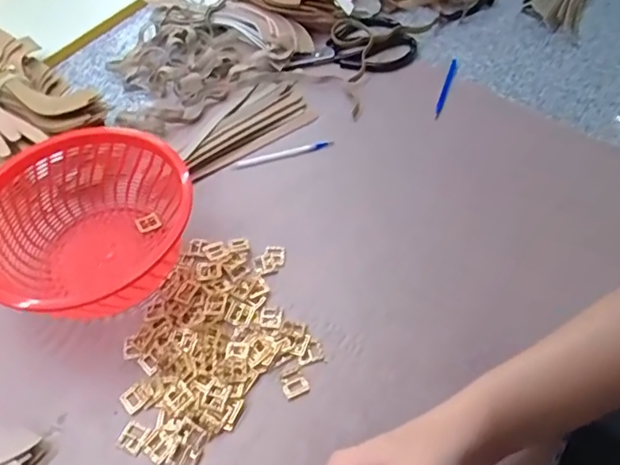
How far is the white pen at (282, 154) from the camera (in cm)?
56.8
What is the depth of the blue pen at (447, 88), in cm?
61.6
